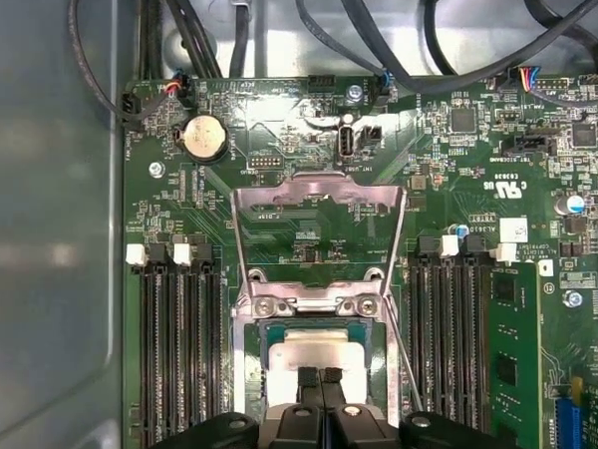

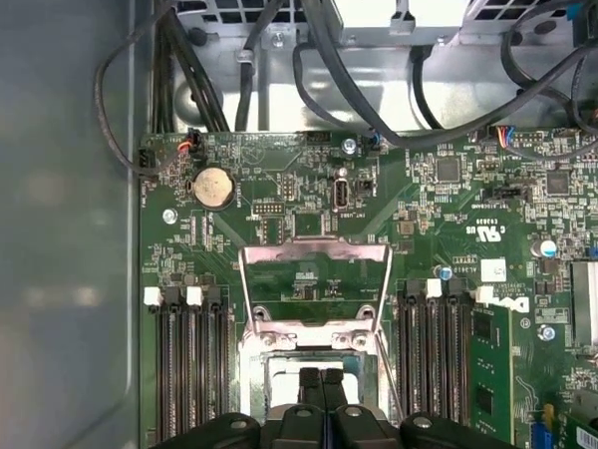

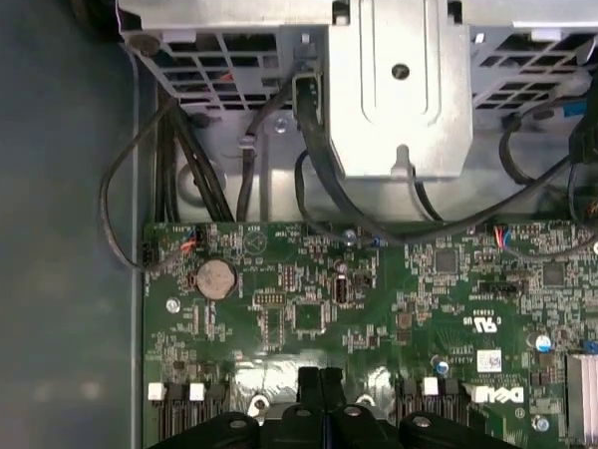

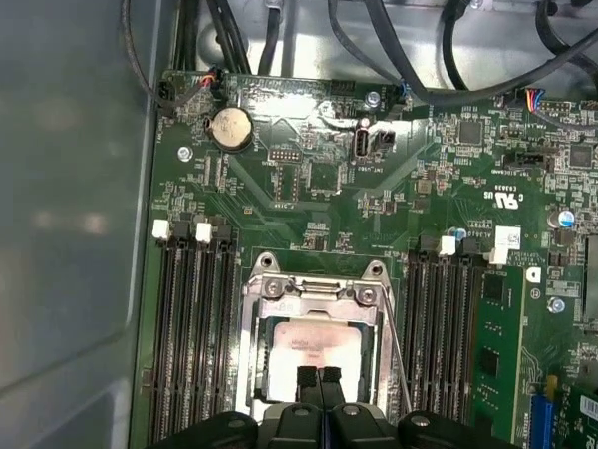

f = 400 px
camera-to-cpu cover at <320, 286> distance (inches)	7.7
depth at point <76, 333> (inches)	5.8
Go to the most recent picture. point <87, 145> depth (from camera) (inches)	5.8
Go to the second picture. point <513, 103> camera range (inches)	7.7
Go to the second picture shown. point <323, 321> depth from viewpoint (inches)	7.9
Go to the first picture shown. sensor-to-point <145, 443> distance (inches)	7.0
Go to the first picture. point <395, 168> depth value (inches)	7.4
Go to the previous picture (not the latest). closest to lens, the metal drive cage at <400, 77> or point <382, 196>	metal drive cage at <400, 77>
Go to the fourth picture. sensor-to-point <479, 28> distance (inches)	8.7
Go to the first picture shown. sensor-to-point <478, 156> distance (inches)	7.4
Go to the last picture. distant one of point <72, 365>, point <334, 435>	point <72, 365>
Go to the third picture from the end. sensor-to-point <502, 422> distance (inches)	6.7
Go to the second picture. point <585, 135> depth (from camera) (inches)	8.1
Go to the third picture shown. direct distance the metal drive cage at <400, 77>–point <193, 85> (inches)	3.9
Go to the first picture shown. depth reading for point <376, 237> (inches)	7.3
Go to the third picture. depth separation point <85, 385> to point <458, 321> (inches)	2.1
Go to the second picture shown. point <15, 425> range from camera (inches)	4.6
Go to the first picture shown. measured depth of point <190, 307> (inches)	7.1
